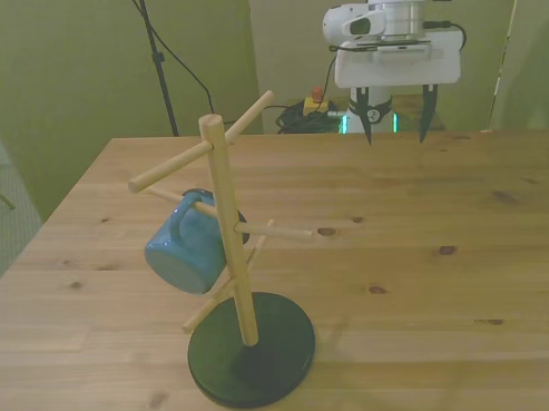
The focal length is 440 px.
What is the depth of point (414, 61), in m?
0.691
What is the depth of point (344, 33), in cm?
67.3
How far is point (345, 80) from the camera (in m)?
0.707
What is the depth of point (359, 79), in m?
0.705
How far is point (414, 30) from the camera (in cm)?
65.6
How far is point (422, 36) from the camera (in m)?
0.681
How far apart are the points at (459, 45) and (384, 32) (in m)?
0.122
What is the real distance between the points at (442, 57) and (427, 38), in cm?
3.9
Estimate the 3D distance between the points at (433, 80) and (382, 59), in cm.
8.9
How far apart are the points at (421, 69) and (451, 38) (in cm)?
6.3
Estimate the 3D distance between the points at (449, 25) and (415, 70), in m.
0.085
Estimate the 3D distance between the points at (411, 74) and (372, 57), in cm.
6.8
